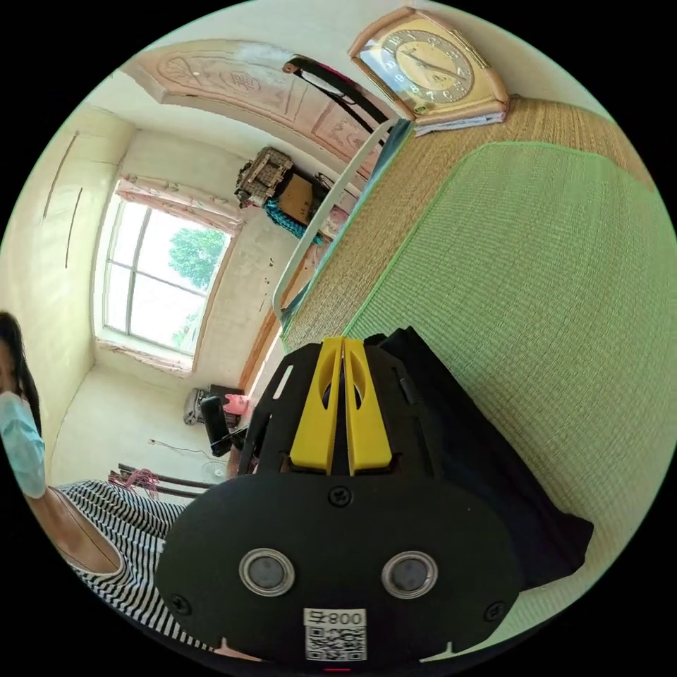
If I'm looking through this camera, how far away is the surface at x=444, y=284? A rough figure will do. Tell me briefly.
Measured from the camera, the surface at x=444, y=284 is 24 centimeters away.
Please report the distance between the lens and the surface at x=382, y=396. A rough figure will do. Tell me briefly.
The surface at x=382, y=396 sits 8 centimeters from the camera.
How much distance separates the camera from the surface at x=500, y=425? A rough figure will do. Tell me briefly.
The surface at x=500, y=425 sits 15 centimeters from the camera.
Let me know whether the surface at x=362, y=424 is farther from the camera than 4.6 centimeters.
yep
Estimate the camera's range to the surface at x=518, y=316. A rough figure will do. Tell me briefly.
Along the camera's viewing axis, the surface at x=518, y=316 is 16 centimeters out.
Depth of the surface at x=368, y=258 from the viewer? A rough figure will do. Tell me briefly.
The z-distance from the camera to the surface at x=368, y=258 is 41 centimeters.
Let me know the depth of the surface at x=221, y=323. A rough figure will do. Tell me briefly.
In camera coordinates, the surface at x=221, y=323 has a depth of 256 centimeters.
